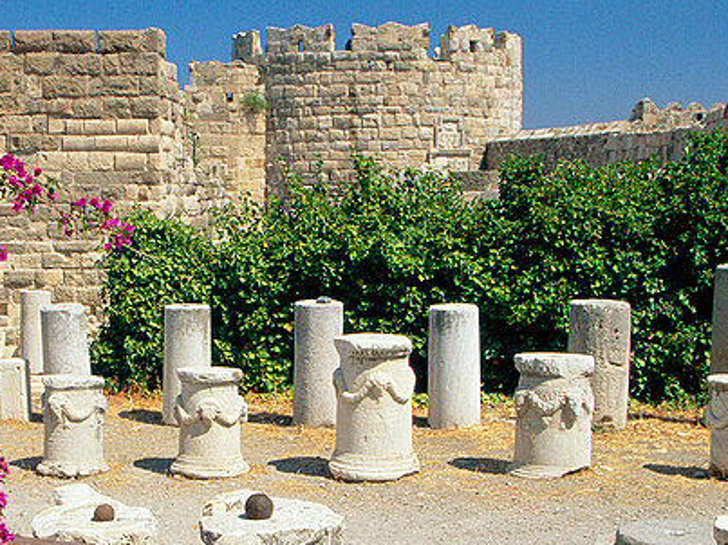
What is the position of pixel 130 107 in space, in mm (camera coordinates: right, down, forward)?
(-2958, -2079, 13520)

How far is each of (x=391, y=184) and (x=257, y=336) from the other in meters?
2.80

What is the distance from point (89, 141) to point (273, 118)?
6500 mm

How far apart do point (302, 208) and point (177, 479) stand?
200 inches

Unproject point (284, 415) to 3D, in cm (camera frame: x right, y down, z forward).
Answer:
(-89, 159, 1183)

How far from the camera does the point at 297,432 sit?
36.4 feet

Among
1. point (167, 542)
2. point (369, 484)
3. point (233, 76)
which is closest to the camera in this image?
point (167, 542)

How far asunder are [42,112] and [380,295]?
484 centimetres

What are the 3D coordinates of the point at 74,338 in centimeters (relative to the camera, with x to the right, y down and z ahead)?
(-295, 67, 1072)

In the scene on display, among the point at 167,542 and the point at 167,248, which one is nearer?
the point at 167,542

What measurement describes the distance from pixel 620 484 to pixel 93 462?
4.54m

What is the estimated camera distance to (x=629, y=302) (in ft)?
41.3

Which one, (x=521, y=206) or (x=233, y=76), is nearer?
(x=521, y=206)

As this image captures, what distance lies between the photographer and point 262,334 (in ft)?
42.2

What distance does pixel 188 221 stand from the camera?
47.5ft

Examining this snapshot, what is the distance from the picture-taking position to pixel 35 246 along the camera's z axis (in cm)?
1342

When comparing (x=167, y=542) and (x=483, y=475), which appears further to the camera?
(x=483, y=475)

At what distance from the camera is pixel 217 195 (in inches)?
659

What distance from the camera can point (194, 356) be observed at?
11.5 m

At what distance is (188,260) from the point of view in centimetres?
1287

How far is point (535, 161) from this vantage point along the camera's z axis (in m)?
14.9

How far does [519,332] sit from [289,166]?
7.76 m

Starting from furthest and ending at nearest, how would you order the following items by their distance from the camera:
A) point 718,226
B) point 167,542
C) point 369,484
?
point 718,226 → point 369,484 → point 167,542
